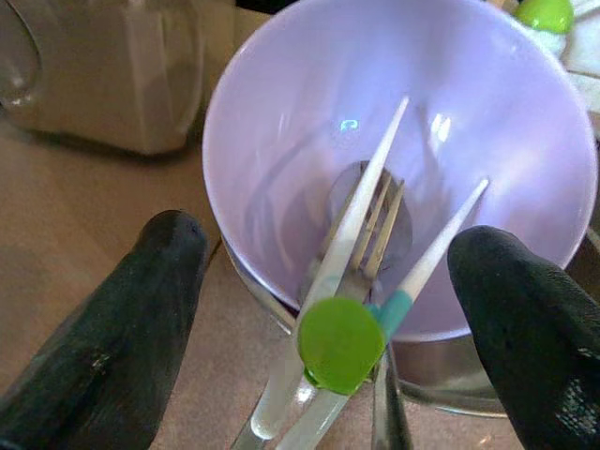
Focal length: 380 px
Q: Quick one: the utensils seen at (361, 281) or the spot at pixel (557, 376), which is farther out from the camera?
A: utensils seen at (361, 281)
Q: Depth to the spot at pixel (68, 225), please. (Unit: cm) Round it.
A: 19
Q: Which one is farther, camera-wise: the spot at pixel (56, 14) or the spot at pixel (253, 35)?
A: spot at pixel (56, 14)
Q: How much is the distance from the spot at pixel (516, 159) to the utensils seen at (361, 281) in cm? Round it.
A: 10
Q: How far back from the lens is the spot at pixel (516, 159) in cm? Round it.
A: 17
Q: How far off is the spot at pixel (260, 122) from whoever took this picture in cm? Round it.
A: 16
